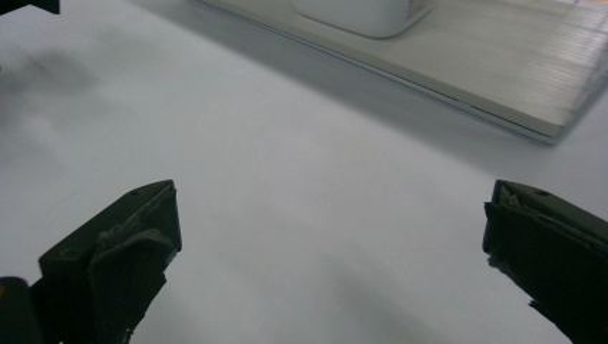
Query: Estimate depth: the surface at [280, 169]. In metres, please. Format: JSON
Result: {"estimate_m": 0.203}
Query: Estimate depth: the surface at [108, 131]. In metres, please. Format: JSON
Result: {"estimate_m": 0.241}
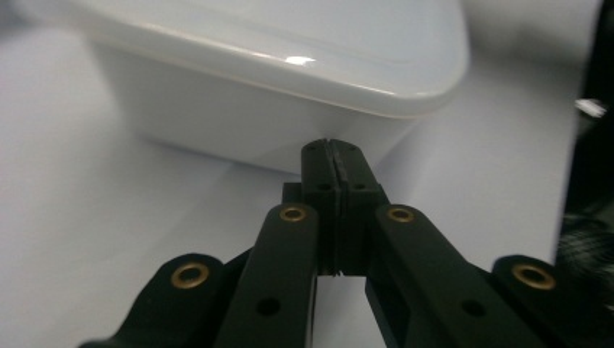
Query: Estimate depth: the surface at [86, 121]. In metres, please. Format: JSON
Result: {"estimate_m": 0.128}
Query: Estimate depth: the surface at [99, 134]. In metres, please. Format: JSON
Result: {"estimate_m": 0.126}
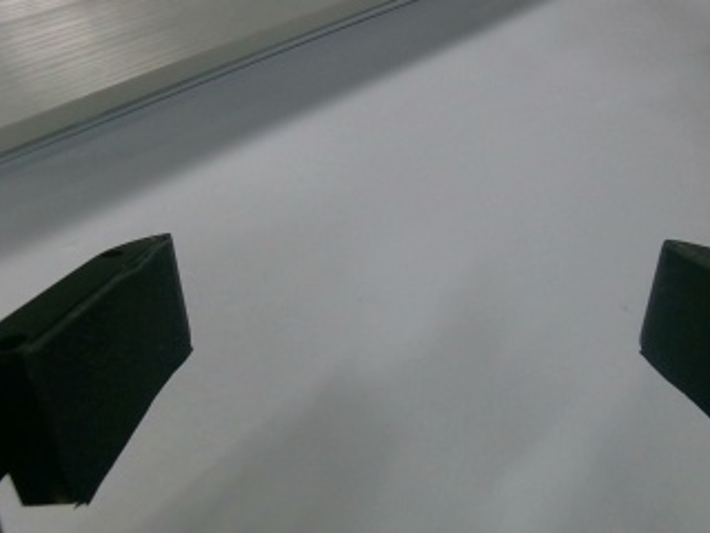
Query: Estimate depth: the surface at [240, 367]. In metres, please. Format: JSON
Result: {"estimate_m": 0.146}
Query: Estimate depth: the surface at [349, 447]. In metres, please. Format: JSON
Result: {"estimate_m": 0.134}
